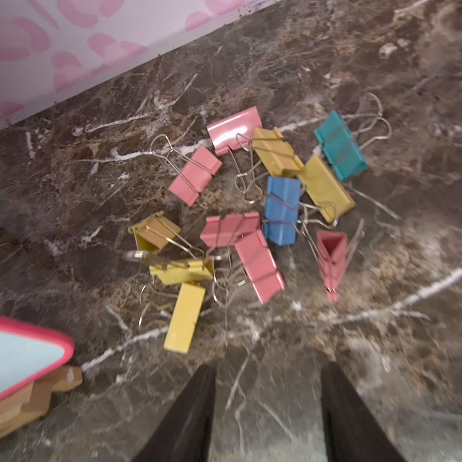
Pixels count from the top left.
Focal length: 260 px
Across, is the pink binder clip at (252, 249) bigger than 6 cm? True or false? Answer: False.
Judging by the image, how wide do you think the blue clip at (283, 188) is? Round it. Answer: 3 cm.
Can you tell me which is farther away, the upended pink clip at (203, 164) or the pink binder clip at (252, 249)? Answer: The upended pink clip.
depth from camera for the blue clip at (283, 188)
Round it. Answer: 21 cm.
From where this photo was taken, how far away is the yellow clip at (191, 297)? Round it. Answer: 22 cm.
